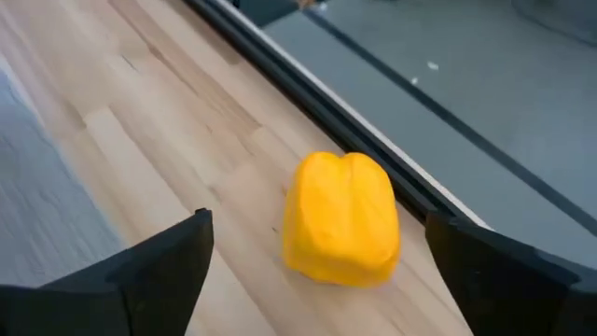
From the tips of the fingers, how far forward along the approach axis is the black rail at x=308, y=89 in inches? Leave out the unit.
7.7
Vertical offset of the black rail at x=308, y=89 w.r.t. gripper axis, end-effector frame. Measure in inches. Leave out the unit. Positive means up.
1.0
